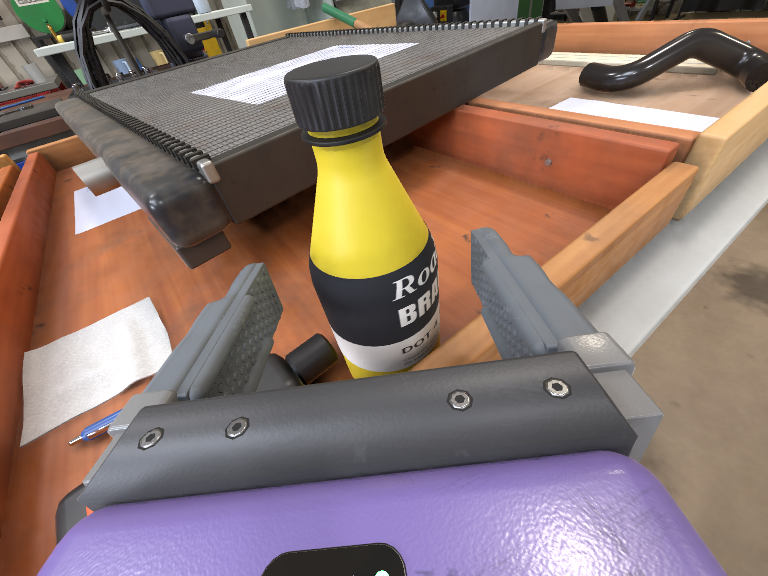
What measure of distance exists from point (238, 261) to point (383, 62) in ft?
1.094

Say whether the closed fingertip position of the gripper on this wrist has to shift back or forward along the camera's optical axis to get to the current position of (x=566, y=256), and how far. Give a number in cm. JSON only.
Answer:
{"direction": "forward", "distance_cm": 6.1}

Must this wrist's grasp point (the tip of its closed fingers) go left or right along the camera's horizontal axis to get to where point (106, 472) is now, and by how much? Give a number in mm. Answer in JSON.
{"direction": "left", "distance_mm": 45}

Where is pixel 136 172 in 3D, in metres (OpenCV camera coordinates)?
(-0.206, -0.096, 0.266)

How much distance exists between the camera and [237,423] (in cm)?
6.3

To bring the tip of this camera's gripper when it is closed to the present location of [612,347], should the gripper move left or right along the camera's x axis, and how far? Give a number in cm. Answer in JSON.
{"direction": "right", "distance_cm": 5.9}

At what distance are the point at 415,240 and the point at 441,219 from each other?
0.724ft

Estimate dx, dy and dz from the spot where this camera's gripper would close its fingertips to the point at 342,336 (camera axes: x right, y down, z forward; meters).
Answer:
(-0.017, 0.035, 0.023)

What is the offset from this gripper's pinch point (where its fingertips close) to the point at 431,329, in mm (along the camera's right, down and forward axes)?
(33, 31, 29)

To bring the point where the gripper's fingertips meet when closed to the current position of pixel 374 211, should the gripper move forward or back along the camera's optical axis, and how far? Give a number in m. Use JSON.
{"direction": "back", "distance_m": 0.022}

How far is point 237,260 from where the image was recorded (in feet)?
1.167

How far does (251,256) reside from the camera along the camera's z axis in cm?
35.7

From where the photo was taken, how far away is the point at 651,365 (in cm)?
107.6

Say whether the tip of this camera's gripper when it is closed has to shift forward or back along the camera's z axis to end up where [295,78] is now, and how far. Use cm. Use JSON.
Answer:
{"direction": "back", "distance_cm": 4.8}

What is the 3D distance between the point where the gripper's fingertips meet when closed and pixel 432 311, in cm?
4.4

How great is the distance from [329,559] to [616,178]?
0.375m

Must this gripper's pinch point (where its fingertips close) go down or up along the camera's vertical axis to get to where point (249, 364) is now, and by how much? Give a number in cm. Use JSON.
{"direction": "down", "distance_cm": 3.6}

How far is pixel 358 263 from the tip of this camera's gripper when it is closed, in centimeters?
1.5

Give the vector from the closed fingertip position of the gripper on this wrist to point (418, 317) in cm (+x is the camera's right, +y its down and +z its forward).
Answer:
(2.4, 2.3, 1.1)

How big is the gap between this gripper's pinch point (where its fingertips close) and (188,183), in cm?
18.0
